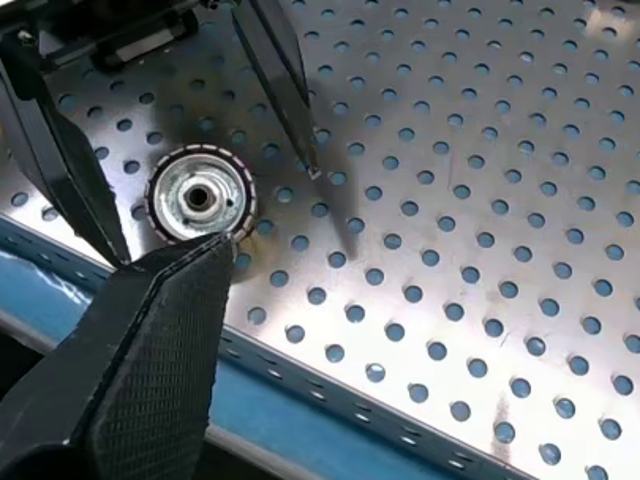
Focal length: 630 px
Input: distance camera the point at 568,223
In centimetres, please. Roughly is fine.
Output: 23
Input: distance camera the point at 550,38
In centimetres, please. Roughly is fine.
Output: 27
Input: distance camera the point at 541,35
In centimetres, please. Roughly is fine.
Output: 27
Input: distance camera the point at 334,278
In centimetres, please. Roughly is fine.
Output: 22
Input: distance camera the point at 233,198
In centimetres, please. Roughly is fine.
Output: 22
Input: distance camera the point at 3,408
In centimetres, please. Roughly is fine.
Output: 6
